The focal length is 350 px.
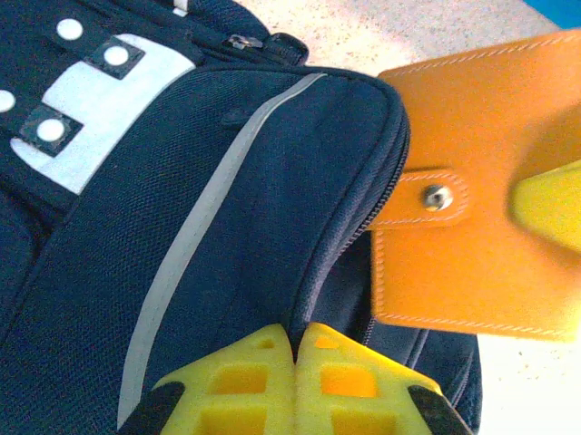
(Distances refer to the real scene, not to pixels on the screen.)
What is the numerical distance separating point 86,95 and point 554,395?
1.314 feet

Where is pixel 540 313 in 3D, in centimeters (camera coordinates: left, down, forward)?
(-8.8, 3.4, 12.3)

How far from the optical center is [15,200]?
17.9 centimetres

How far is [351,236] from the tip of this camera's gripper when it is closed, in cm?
3.5

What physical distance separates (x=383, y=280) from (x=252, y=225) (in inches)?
2.36

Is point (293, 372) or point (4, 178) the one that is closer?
point (293, 372)

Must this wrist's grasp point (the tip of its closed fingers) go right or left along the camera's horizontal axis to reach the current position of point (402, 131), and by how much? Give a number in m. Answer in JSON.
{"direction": "right", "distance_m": 0.035}

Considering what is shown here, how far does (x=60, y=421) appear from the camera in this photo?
127mm

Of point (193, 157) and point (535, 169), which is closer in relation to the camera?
point (535, 169)

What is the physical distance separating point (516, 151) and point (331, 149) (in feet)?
0.22

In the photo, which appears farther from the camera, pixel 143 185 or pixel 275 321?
pixel 143 185

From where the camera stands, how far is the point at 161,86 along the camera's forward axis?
20.7 cm

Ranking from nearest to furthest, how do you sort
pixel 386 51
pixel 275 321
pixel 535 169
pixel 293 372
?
1. pixel 293 372
2. pixel 275 321
3. pixel 535 169
4. pixel 386 51

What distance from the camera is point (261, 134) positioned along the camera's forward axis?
13.1cm

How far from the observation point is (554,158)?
120 mm

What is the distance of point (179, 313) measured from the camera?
11.7cm

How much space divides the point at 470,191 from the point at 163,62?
7.47 inches

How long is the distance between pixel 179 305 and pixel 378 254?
78 millimetres

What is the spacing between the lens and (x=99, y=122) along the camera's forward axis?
0.20 meters

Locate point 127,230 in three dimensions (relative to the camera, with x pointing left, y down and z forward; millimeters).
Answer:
(67, 6, 145)

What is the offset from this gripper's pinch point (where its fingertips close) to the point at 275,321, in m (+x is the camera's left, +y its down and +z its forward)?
(0.005, -0.006, 0.004)

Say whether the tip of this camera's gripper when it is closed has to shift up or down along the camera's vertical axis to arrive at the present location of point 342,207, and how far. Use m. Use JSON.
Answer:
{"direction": "up", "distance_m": 0.037}

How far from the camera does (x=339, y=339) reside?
3.17 inches

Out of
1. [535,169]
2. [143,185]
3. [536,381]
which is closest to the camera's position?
[535,169]

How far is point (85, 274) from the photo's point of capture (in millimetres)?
144

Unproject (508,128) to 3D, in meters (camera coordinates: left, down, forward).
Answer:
(-0.078, -0.032, 0.125)

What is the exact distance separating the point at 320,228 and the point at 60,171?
6.18 inches
